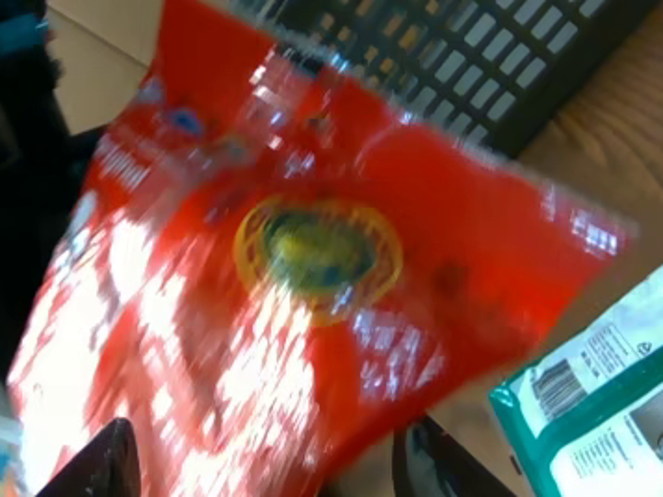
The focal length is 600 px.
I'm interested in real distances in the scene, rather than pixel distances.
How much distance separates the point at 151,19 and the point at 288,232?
868 millimetres

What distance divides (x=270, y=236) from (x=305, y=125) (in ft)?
0.083

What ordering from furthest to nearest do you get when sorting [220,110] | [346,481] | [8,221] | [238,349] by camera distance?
[346,481]
[8,221]
[220,110]
[238,349]

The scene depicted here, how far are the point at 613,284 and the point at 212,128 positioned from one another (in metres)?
0.383

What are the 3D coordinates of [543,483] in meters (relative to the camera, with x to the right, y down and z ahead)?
(0.130, 0.147, 0.397)

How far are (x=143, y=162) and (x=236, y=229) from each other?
0.034 m

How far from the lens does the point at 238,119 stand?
0.130m

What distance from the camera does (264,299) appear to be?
10.9 cm

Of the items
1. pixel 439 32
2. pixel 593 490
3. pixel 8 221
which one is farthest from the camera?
pixel 439 32

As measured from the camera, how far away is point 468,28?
504 millimetres

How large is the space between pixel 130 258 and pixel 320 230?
44 millimetres

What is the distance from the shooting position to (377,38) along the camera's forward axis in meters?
0.490

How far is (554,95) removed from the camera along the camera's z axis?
56.6cm

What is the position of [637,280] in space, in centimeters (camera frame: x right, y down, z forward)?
(20.2, 2.1, 43.0)

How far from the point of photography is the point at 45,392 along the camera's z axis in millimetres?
134

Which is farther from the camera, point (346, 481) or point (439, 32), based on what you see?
point (346, 481)

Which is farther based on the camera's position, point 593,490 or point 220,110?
point 593,490

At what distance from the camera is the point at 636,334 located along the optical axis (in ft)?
1.305

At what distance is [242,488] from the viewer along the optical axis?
10.5 cm

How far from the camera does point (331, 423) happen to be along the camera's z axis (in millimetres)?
99

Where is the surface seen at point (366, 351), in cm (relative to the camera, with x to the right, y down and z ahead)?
(0.5, 1.7, 10.0)

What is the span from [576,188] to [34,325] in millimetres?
469

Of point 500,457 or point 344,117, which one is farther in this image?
point 500,457
